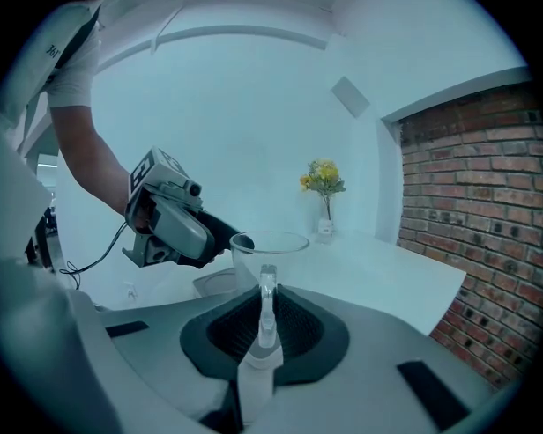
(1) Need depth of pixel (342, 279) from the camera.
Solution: 26.8 cm
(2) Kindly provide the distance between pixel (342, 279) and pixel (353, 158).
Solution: 71.5 cm
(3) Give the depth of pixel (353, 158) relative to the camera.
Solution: 67.8 cm
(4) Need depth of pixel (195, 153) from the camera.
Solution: 54.3 cm
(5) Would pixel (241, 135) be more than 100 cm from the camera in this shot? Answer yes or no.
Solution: no
